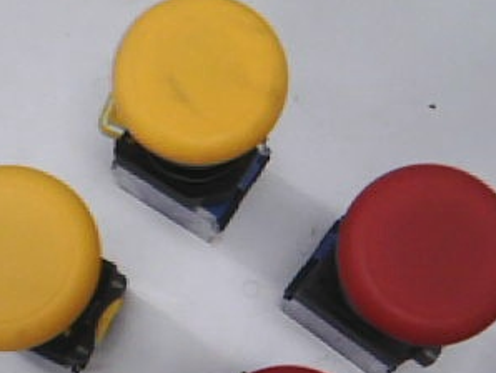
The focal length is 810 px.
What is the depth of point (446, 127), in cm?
25.1
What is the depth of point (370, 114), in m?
0.251
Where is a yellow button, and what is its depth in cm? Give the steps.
Pixel: (5, 257)
Edges: (6, 167), (6, 350)
Apparent size = 350 - 167 = 183 px
True size ~ 3.7 cm
Distance = focal length * true size / apparent size = 810 * 3.7 / 183 = 16.4 cm
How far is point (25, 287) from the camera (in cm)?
16.2
